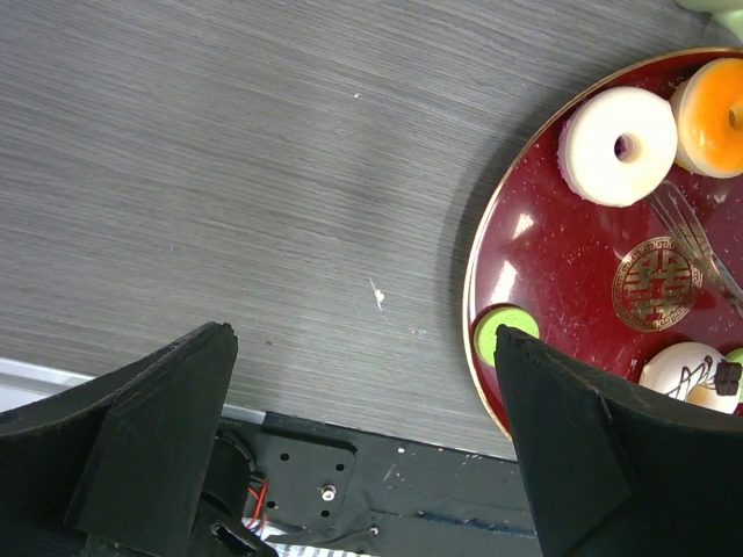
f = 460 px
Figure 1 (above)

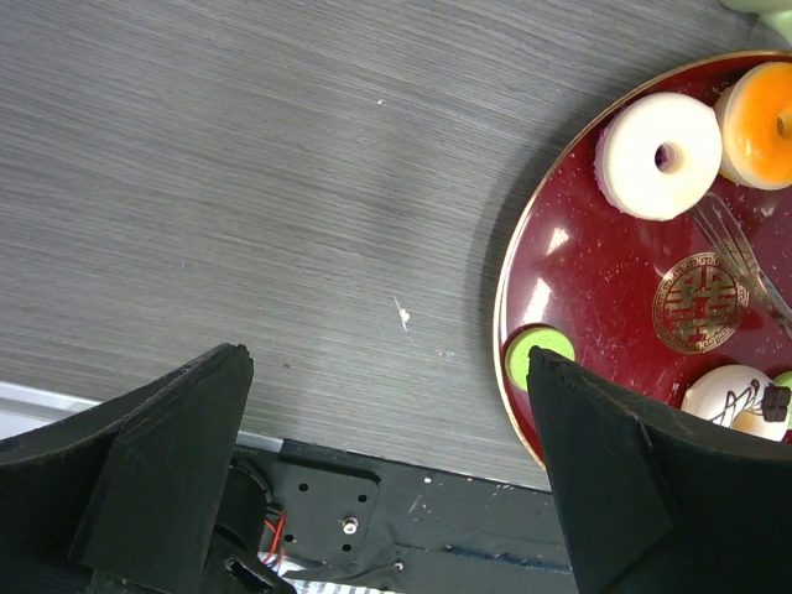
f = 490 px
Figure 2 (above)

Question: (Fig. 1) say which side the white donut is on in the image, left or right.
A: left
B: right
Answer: B: right

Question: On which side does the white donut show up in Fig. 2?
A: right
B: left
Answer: A: right

